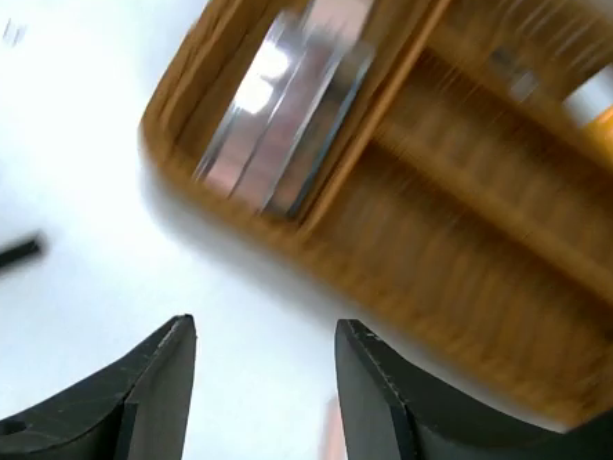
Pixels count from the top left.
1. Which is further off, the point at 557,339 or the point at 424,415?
point at 557,339
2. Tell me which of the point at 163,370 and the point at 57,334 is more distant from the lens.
point at 57,334
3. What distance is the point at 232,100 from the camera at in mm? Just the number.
362
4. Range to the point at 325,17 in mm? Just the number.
401
